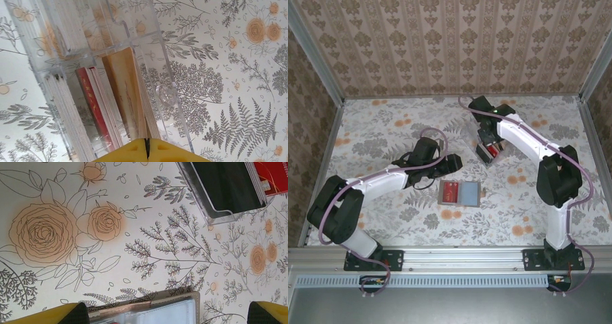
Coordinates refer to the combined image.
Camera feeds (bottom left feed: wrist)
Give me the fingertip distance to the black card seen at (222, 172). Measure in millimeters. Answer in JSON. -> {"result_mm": 148}
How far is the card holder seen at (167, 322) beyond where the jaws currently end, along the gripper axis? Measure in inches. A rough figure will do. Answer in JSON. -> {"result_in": 3}
